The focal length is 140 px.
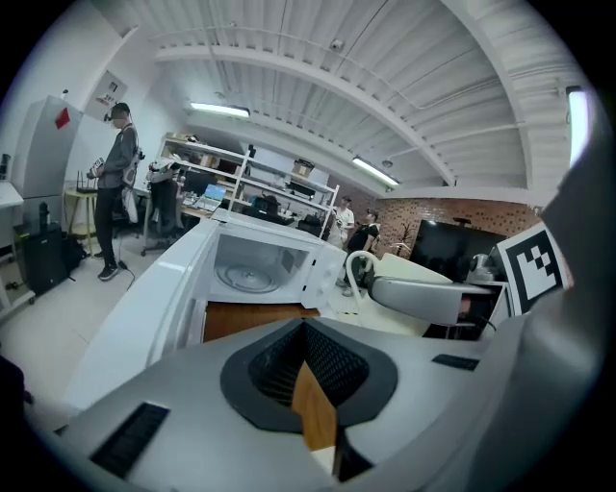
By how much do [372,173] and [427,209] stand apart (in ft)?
5.50

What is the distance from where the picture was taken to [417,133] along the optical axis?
60.29 inches

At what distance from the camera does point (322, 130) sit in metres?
2.45

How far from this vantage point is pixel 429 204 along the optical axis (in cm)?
249.4

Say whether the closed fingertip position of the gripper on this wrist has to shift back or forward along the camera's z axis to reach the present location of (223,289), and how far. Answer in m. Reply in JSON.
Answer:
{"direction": "forward", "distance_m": 0.271}

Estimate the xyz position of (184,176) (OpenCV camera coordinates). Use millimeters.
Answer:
(-1987, -1098, 1847)

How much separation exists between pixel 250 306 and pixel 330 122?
9.812 ft

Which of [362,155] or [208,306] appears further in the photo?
[362,155]

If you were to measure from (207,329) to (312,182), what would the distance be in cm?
290.8

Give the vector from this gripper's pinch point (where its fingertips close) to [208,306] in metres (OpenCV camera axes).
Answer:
(-0.281, 0.124, 0.235)

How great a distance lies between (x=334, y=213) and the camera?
3.14 metres

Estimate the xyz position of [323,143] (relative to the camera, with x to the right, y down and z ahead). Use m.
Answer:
(0.392, -2.162, 2.778)

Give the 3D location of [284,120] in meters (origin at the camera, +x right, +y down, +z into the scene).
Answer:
(-0.433, -2.498, 2.422)

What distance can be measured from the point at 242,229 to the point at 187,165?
117.78 inches

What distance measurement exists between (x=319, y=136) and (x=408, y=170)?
2.11m

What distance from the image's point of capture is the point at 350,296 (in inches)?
99.64

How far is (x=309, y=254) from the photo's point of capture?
46.8 centimetres

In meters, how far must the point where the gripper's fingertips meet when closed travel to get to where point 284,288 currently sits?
0.42

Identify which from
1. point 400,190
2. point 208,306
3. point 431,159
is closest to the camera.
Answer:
point 208,306

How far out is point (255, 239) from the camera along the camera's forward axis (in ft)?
1.19

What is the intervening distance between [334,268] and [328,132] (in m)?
3.04

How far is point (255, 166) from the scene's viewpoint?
2704 mm

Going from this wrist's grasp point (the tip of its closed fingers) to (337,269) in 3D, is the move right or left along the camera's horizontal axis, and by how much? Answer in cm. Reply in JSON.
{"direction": "right", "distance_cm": 10.2}

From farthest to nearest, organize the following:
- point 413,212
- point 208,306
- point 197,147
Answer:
point 413,212, point 197,147, point 208,306

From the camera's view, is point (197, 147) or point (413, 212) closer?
point (197, 147)

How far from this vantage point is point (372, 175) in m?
3.55

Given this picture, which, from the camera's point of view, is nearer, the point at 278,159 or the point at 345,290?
the point at 345,290
